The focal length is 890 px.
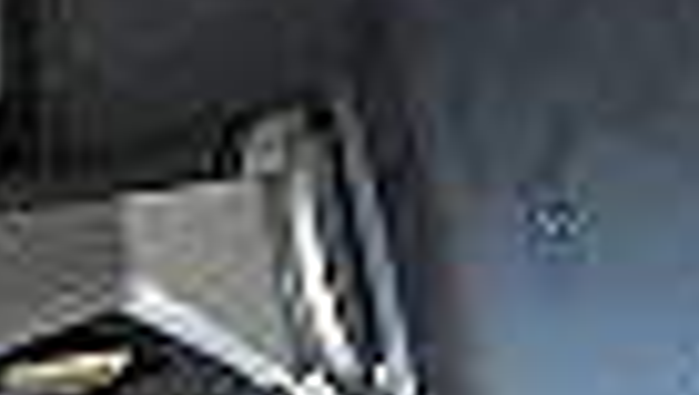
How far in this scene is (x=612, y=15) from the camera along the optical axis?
1.290 ft

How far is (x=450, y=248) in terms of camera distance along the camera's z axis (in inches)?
15.89

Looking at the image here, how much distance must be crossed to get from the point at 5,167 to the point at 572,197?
29.2cm

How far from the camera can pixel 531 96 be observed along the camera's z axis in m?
0.399

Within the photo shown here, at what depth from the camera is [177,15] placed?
479 mm

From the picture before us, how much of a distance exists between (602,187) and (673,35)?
0.239 ft

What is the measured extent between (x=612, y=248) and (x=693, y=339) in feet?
0.154

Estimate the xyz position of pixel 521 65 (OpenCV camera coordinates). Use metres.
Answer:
(0.078, -0.060, 0.402)

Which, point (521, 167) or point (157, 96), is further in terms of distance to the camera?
point (157, 96)

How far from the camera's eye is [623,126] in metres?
0.389

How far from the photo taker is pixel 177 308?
0.277 m

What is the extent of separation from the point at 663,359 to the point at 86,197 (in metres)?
0.247

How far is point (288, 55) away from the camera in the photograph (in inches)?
17.96

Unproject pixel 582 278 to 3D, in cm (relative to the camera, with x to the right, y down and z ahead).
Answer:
(9.9, 3.3, 38.9)

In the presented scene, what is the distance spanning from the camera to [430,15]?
41.3cm

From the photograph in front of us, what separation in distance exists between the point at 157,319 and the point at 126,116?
0.747 feet

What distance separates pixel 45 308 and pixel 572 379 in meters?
0.242

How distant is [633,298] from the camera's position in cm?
38.4

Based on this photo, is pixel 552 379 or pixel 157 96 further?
pixel 157 96

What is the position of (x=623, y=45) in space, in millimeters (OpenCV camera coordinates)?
(120, -68, 391)
